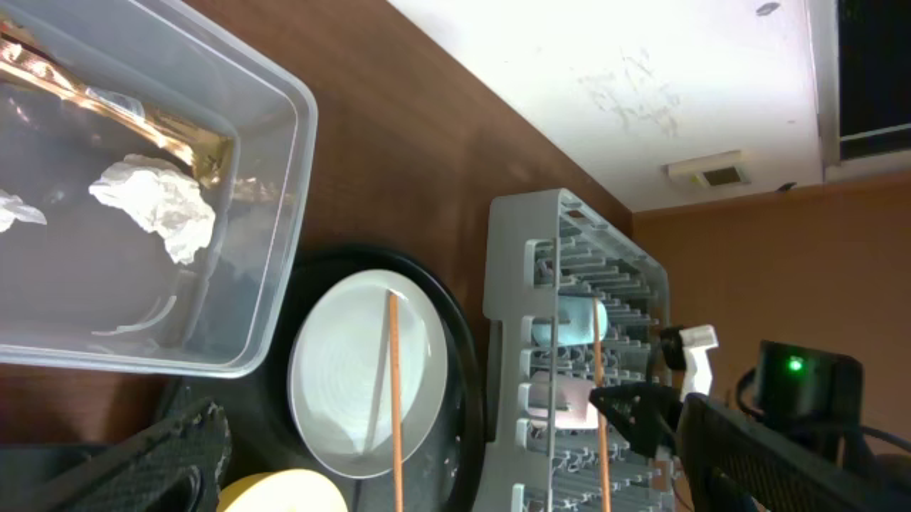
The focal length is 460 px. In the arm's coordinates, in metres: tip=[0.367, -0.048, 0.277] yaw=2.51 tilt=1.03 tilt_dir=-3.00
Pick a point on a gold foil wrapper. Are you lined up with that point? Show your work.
Gold foil wrapper: at (201, 148)
Going straight down, the gripper lands at: (137, 373)
Gap right in the image: about 0.038 m
Gap up in the image: about 0.145 m
Image right, in the arm's axes = (cos(yaw), sin(yaw)) = (cos(2.51), sin(2.51)) = (-0.807, 0.590)
Image up, in the arm's axes = (-sin(yaw), cos(yaw)) = (-0.590, -0.807)
Move = gap right * image right + gap up * image up = 0.038 * (-0.807, 0.590) + 0.145 * (-0.590, -0.807) = (-0.116, -0.095) m
New position = tip + move = (0.367, -0.048) + (-0.116, -0.095) = (0.251, -0.143) m
Distance to move = sqrt((-0.116)^2 + (-0.095)^2) = 0.150 m
Lined up (within 0.02 m)? 0.150 >= 0.02, so no
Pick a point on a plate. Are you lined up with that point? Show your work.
Plate: at (339, 396)
Going straight down, the gripper lands at: (137, 373)
Gap right in the image: about 0.187 m
Gap up in the image: about -0.032 m
Image right, in the arm's axes = (cos(yaw), sin(yaw)) = (cos(2.51), sin(2.51)) = (-0.807, 0.590)
Image up, in the arm's axes = (-sin(yaw), cos(yaw)) = (-0.590, -0.807)
Move = gap right * image right + gap up * image up = 0.187 * (-0.807, 0.590) + (-0.032) * (-0.590, -0.807) = (-0.132, 0.136) m
New position = tip + move = (0.367, -0.048) + (-0.132, 0.136) = (0.235, 0.088) m
Distance to move = sqrt((-0.132)^2 + 0.136^2) = 0.190 m
Lined up (within 0.02 m)? 0.190 >= 0.02, so no
